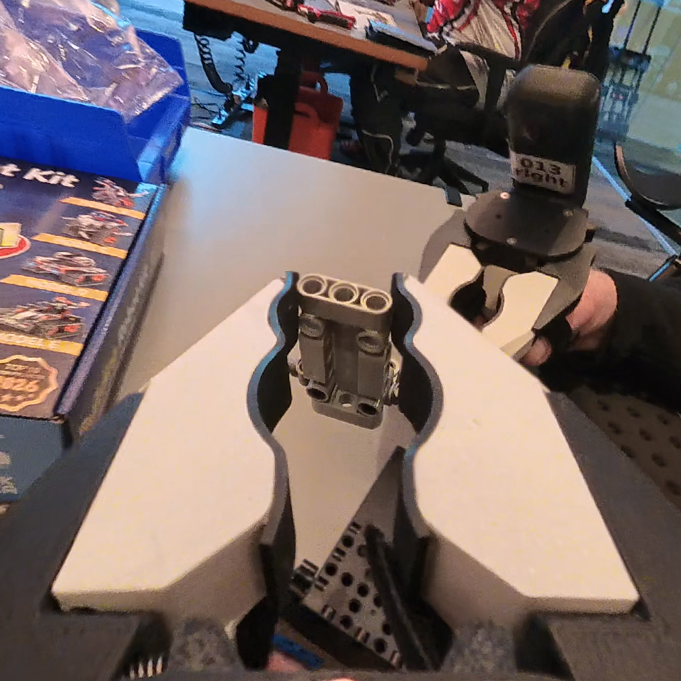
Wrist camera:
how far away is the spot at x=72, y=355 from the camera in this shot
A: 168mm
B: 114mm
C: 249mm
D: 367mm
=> C: 249mm
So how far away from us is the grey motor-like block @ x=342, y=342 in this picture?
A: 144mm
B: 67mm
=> A: 144mm
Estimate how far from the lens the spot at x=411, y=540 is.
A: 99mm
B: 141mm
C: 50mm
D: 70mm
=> D: 70mm
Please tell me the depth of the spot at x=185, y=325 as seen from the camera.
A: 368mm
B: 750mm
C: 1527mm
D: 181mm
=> A: 368mm
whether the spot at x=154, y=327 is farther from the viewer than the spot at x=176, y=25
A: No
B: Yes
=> A: No
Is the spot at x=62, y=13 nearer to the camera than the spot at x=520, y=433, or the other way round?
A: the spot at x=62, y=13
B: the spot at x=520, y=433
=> B: the spot at x=520, y=433
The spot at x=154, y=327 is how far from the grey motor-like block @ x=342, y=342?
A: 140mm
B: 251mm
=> B: 251mm
